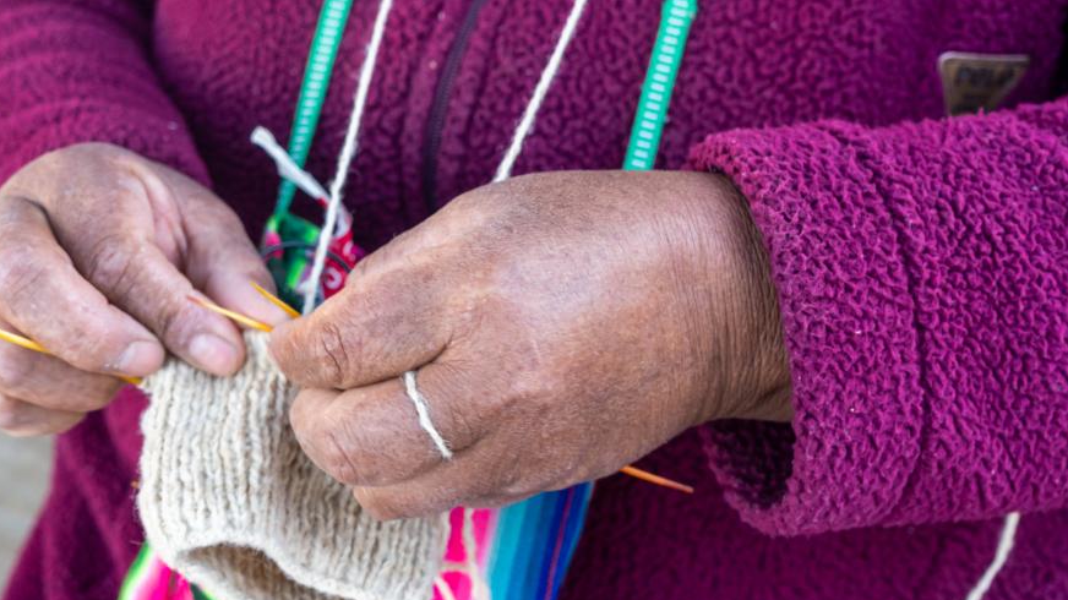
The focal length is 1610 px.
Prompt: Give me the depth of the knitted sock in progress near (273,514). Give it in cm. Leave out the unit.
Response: 48.2

